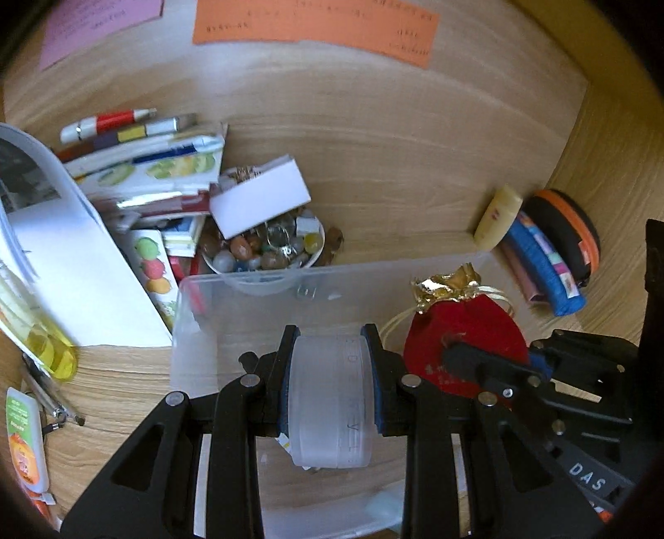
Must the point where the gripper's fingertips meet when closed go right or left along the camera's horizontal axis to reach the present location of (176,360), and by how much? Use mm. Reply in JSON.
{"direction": "left", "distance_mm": 83}

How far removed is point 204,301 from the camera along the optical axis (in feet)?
0.563

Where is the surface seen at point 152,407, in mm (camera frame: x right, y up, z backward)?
(-143, -111, -143)

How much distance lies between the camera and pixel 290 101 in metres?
0.184

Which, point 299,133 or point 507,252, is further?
point 507,252

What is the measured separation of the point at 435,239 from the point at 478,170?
117mm

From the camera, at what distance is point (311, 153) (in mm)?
226

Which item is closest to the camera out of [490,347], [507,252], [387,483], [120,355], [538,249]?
[490,347]

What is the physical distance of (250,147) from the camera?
0.205 meters

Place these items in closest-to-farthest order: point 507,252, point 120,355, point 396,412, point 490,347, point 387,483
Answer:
point 396,412
point 490,347
point 387,483
point 120,355
point 507,252

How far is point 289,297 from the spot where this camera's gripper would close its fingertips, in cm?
10.4

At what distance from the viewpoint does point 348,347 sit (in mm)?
99

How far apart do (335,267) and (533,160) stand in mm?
369

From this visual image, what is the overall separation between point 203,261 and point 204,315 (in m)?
0.046

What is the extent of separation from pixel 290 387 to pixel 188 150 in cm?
14.9

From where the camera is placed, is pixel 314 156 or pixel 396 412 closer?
pixel 396 412

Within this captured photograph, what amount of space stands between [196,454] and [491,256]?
251 mm

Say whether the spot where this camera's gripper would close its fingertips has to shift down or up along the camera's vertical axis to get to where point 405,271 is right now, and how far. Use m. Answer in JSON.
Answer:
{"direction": "up", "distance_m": 0.032}

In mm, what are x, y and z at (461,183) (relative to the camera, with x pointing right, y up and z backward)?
(170, 112, -293)

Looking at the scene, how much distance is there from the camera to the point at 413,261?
0.609ft

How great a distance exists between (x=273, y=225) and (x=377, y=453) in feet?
0.640

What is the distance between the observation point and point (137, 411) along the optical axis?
136 millimetres

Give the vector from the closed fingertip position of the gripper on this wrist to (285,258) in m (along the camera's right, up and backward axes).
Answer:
(-0.036, 0.042, -0.064)

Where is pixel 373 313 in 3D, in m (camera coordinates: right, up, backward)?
(0.038, -0.042, -0.233)

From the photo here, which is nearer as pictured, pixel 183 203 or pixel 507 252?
pixel 183 203

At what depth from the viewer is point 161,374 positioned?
0.163 meters

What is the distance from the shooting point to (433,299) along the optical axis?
13.6cm
